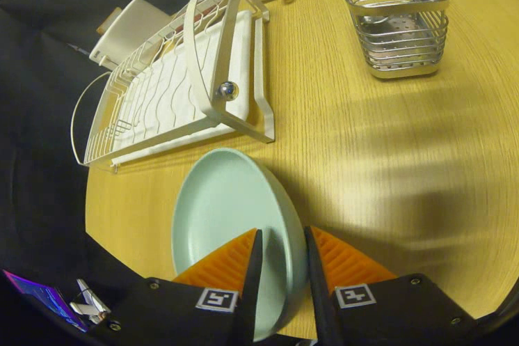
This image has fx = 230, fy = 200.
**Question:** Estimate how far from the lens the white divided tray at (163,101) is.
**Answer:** 34.8 cm

